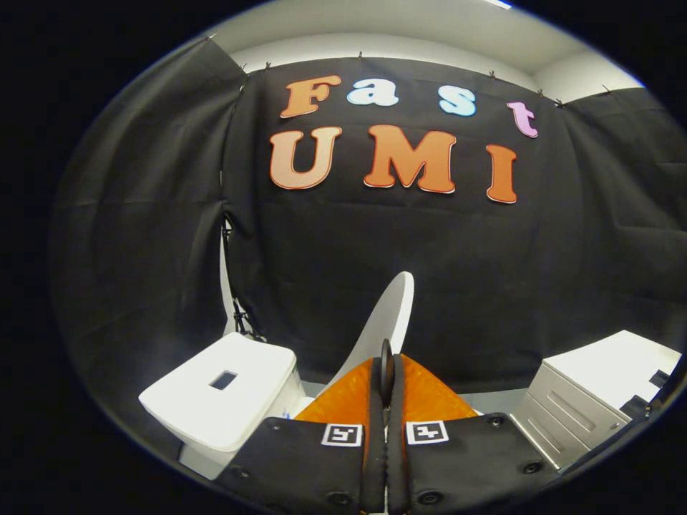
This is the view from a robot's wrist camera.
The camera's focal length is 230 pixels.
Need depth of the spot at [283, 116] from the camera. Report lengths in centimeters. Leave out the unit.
99.0
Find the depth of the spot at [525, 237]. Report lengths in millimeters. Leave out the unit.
867
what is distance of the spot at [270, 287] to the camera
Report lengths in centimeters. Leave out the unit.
129.7
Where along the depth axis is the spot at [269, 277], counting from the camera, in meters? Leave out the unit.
1.272
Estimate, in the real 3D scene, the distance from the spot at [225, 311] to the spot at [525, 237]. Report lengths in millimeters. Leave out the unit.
1813
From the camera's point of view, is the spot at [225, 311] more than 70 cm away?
yep
